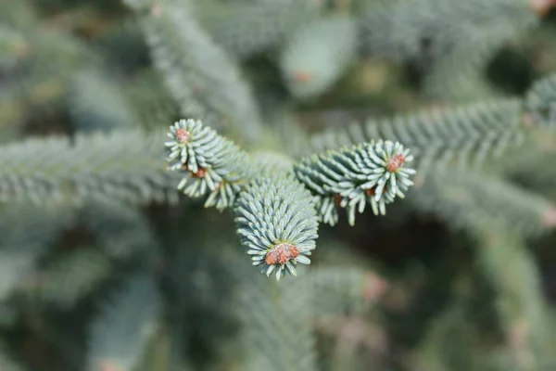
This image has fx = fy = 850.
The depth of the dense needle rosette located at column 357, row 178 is 25 centimeters.
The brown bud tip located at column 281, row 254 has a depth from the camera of 23 centimeters.
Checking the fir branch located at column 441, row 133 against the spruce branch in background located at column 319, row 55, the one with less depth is the fir branch.
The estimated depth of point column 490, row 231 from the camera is 44 centimeters.
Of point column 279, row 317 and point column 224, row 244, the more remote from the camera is point column 224, row 244.
